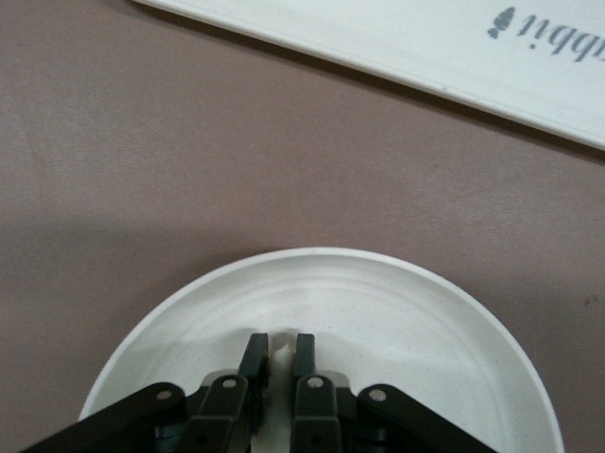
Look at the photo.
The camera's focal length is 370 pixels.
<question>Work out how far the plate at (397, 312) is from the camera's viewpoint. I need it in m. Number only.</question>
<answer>0.160</answer>
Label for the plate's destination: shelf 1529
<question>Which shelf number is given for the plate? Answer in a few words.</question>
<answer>Shelf 1529</answer>
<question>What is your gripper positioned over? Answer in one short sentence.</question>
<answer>The gripper is over a round white plate.</answer>
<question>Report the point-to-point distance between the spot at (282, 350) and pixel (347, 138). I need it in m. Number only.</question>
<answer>0.096</answer>
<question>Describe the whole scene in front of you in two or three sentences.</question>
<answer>A round white plate sits on a brownish surface, with your black gripper fingers over it and something pale visible between them. Beyond the plate is the edge of a flat white item with grey printed lettering that appears upside down.</answer>
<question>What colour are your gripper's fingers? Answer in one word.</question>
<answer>Black</answer>
